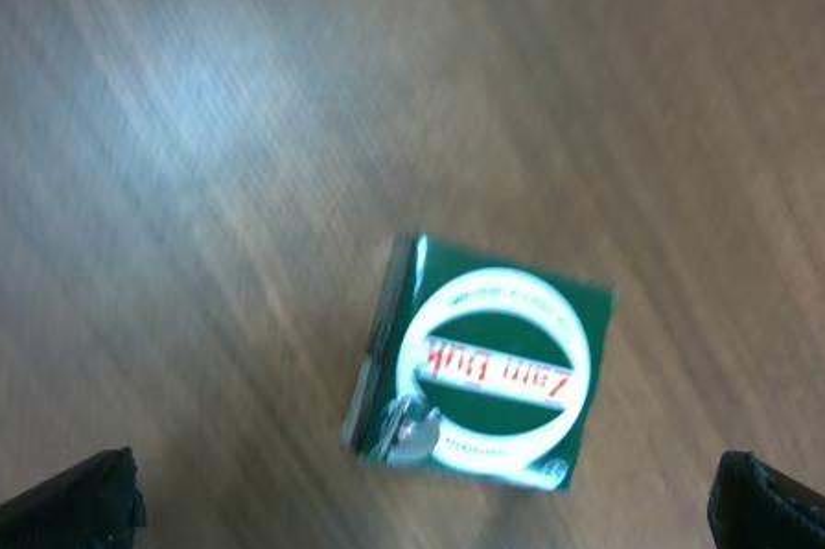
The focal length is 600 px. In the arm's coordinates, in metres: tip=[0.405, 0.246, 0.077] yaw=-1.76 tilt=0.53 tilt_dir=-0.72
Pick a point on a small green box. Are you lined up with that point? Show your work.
Small green box: at (477, 380)
Going straight down, the gripper lands at: (340, 379)
Error right in the picture ≈ 0.035 m
Error up in the picture ≈ 0.003 m
Picture right, in the arm's axes = (cos(yaw), sin(yaw)) = (cos(-1.76), sin(-1.76)) = (-0.188, -0.982)
Picture up, in the arm's axes = (-sin(yaw), cos(yaw)) = (0.982, -0.188)
Move = error right × picture right + error up × picture up = 0.035 × (-0.188, -0.982) + 0.003 × (0.982, -0.188) = (-0.004, -0.035) m
New position = tip + move = (0.405, 0.246) + (-0.004, -0.035) = (0.401, 0.211) m
Distance to move = √((-0.004)² + (-0.035)²) = 0.035 m
Lined up (within 0.02 m)? 0.035 ≥ 0.02, so no
